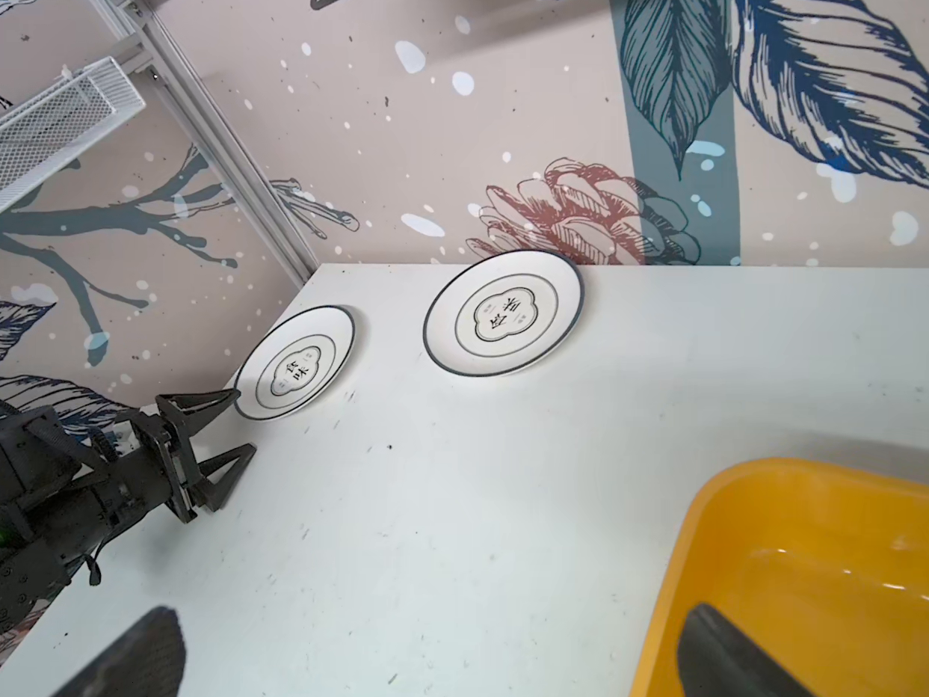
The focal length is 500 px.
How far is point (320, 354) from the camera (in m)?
0.657
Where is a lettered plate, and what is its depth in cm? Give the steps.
Pixel: (501, 316)
Edges: (426, 348), (580, 279)
Span in the image = √((580 − 426)² + (348 − 279)²) = 169 px
Real span ≈ 18.1 cm
Distance from the camera = focal length × real span ÷ span in the image = 500 × 18.1 ÷ 169 = 53.6 cm
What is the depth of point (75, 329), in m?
0.621
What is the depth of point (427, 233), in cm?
67.6
